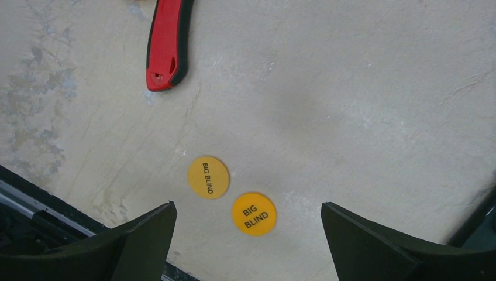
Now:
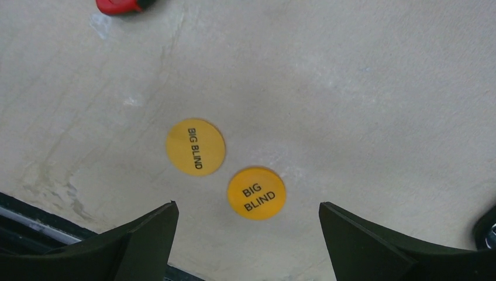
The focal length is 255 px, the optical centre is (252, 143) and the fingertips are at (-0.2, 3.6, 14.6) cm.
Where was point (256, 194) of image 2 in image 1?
[253, 214]
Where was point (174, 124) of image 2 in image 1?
[193, 160]
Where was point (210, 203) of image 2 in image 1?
[220, 221]
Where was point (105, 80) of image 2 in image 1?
[150, 131]
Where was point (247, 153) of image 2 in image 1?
[246, 181]
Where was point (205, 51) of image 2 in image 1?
[213, 109]
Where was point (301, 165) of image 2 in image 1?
[287, 191]
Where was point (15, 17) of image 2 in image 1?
[102, 95]
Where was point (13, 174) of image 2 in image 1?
[87, 197]
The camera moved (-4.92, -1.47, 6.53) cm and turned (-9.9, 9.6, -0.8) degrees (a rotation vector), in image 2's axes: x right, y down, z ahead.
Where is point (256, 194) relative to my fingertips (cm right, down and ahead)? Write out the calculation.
In image 1: (253, 214)
Lens distortion: small
With the camera's turn undone = (253, 214) rotated by (9.9, -9.6, 0.8) degrees = (210, 169)
Parallax in x = 210 - 256 = -46 px
Pixels from centre = 210 - 252 = -42 px
Depth = (focal length · move right - pixels from centre · move ahead) / parallax = (255 · (-4.92) - (-42) · 6.53) / (-46) = (-1254.6 - (-274.26)) / (-46) = -980.34 / (-46) = 21.3 cm
Right of the camera = (x - centre x) · depth / focal length = (256 - 252) · 21.3 / 255 = 0.3 cm
Down from the camera = (y - centre y) · depth / focal length = (194 - 143) · 21.3 / 255 = 4.3 cm
Offset = (right, down, depth) - fingertips = (0.3, 4.3, 21.3) - (-0.2, 3.6, 14.6) = (0.5, 0.7, 6.7) cm
Would closing now pinch that exact spot? no
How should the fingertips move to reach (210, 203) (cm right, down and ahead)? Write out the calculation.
In image 1: (220, 221)
Lens distortion: small
With the camera's turn undone = (220, 221) rotated by (9.9, -9.6, 0.8) degrees = (176, 176)
Parallax in x = 176 - 210 = -34 px
Pixels from centre = 176 - 252 = -76 px
Depth = (focal length · move right - pixels from centre · move ahead) / parallax = (255 · (-4.92) - (-76) · 6.53) / (-34) = (-1254.6 - (-496.28)) / (-34) = -758.32 / (-34) = 22.3 cm
Right of the camera = (x - centre x) · depth / focal length = (210 - 252) · 22.3 / 255 = -3.7 cm
Down from the camera = (y - centre y) · depth / focal length = (203 - 143) · 22.3 / 255 = 5.2 cm
Offset = (right, down, depth) - fingertips = (-3.7, 5.2, 22.3) - (-0.2, 3.6, 14.6) = (-3.5, 1.6, 7.7) cm
Would closing now pinch that exact spot? no
